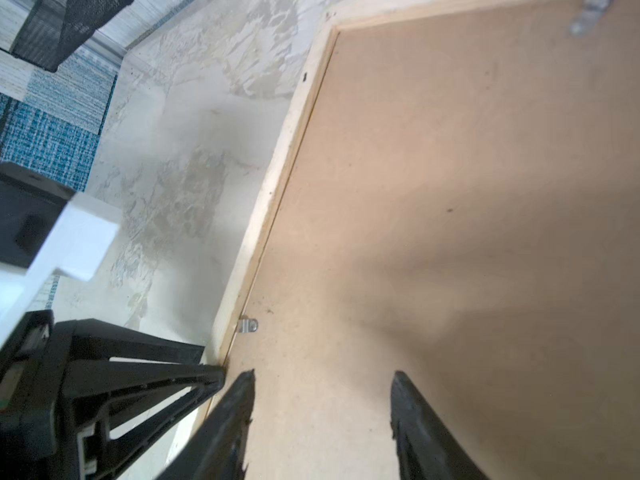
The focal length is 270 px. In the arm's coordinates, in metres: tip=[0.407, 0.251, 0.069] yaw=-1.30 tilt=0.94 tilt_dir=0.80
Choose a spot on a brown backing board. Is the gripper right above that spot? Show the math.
Brown backing board: pixel (483, 209)
Spot straight below the gripper: (375, 372)
Error right in the image ~ 0.057 m
Error up in the image ~ 0.067 m
Image right, in the arm's axes = (cos(yaw), sin(yaw)) = (cos(-1.30), sin(-1.30)) = (0.267, -0.964)
Image up, in the arm's axes = (-sin(yaw), cos(yaw)) = (0.964, 0.267)
Move = error right * image right + error up * image up = 0.057 * (0.267, -0.964) + 0.067 * (0.964, 0.267) = (0.080, -0.037) m
New position = tip + move = (0.407, 0.251) + (0.080, -0.037) = (0.487, 0.214) m
Distance to move = sqrt(0.080**2 + (-0.037)**2) = 0.088 m
Lined up (within 0.02 m)? 0.088 >= 0.02, so no
